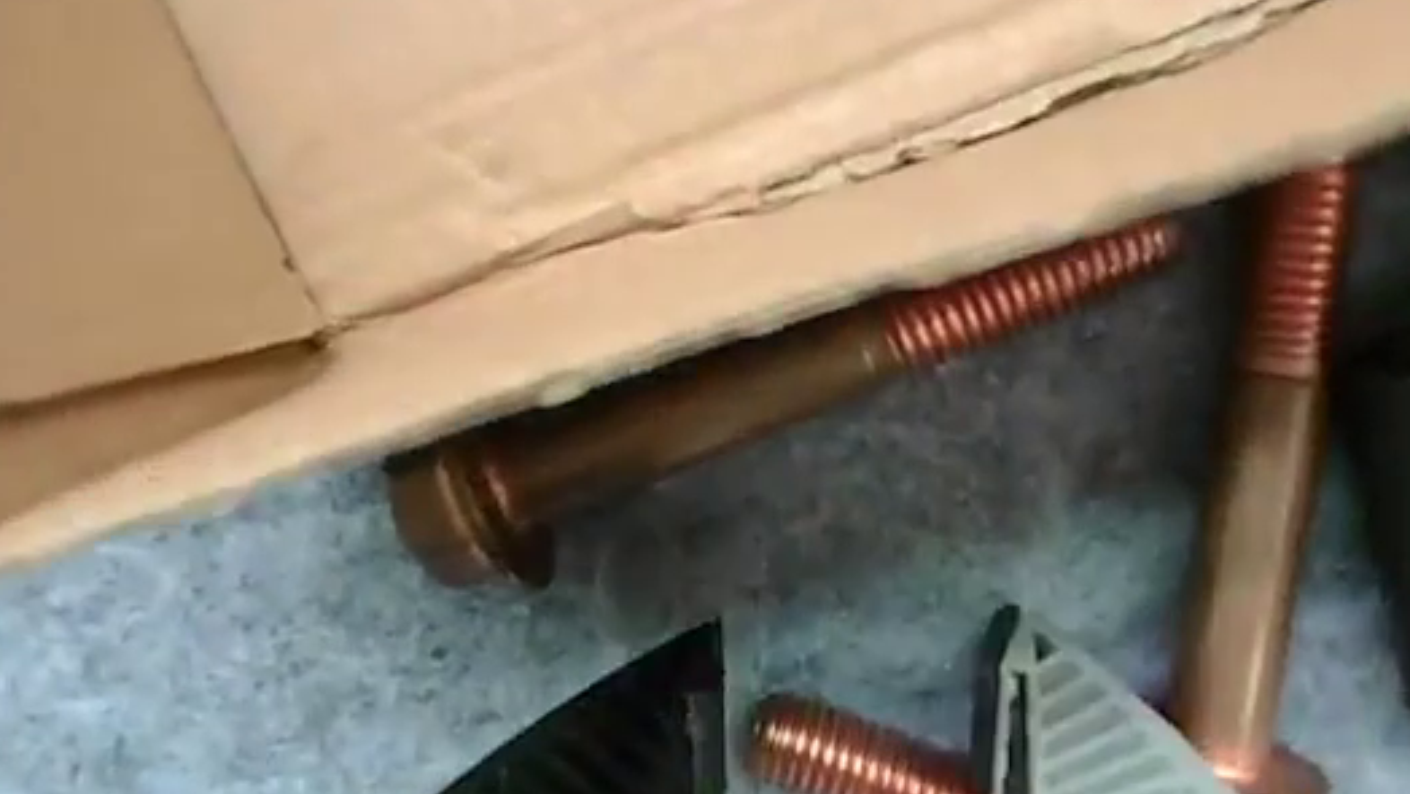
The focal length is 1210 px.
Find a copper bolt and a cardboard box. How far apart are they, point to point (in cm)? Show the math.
Copper bolt: at (474, 501), depth ≈ 10.3 cm
Cardboard box: at (348, 141), depth ≈ 10.2 cm
Gap in the image plane ≈ 3.2 cm
Depth gap = 10.3 − 10.2 = 0.1 cm
Distance = √(gap in the image plane² + depth gap²) = √(3.2² + 0.1²) = 3.2 cm
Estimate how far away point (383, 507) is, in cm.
11.2
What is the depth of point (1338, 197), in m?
0.10
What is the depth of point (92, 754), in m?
0.12
